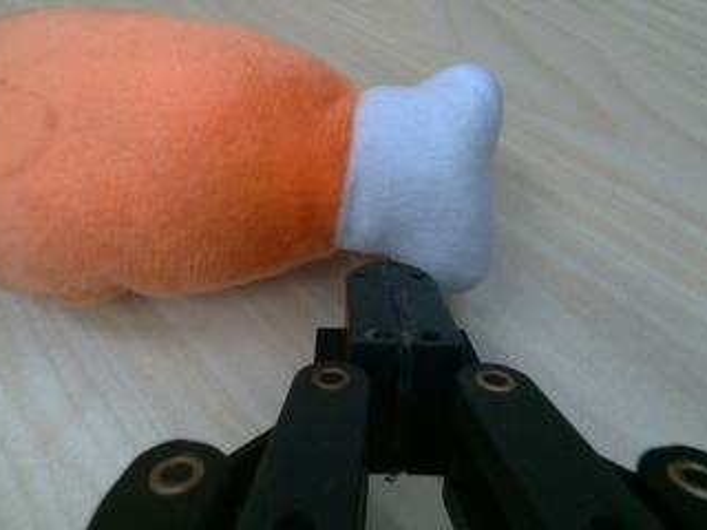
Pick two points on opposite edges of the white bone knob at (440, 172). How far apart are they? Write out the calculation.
Actual size ≈ 2.9 cm
Edges: (350, 157), (492, 182)
Size in the image = √((492 − 350)² + (182 − 157)²) = 144 px
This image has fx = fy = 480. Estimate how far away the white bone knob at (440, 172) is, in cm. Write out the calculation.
Depth = focal length × actual size / size in the image = 480 × 2.9 / 144 = 9.7 cm
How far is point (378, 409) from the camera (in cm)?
7.5
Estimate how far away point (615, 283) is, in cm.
12.1
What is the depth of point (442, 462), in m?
0.076
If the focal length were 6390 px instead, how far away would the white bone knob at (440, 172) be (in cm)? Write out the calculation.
Depth = focal length × actual size / size in the image = 6390 × 2.9 / 144 = 128.7 cm
